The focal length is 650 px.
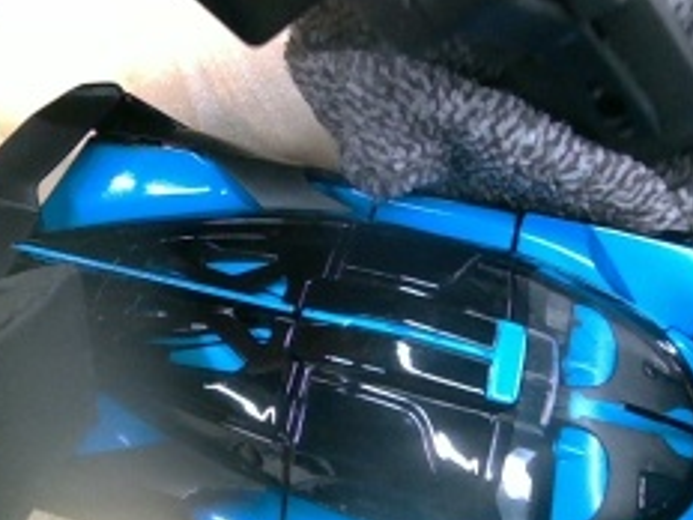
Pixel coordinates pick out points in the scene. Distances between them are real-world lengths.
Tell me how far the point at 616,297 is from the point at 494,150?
0.030 meters

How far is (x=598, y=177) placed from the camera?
0.108 m

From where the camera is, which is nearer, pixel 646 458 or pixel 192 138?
pixel 646 458

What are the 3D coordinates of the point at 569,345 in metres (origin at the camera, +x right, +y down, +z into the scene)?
(0.033, 0.013, 0.097)

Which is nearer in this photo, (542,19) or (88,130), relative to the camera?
(542,19)

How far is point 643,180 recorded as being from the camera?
10.9 centimetres

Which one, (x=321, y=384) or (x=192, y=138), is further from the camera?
(x=192, y=138)

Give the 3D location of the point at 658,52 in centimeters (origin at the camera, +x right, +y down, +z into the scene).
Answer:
(4.6, -3.1, 9.5)

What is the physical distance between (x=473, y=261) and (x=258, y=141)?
0.234 feet

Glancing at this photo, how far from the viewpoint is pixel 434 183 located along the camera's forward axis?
0.372ft

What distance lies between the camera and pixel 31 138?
110 mm

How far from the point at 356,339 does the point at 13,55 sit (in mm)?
135

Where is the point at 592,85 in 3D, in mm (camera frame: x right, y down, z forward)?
(38, -27, 99)

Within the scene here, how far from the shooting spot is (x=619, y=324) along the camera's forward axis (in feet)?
0.327

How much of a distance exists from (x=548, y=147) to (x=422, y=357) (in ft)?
0.142

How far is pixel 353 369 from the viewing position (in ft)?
0.288

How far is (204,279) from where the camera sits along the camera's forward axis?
0.098m

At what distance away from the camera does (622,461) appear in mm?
90

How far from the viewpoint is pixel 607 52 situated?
3.70 inches

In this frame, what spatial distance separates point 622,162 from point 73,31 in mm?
142

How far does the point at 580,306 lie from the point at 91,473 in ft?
0.251
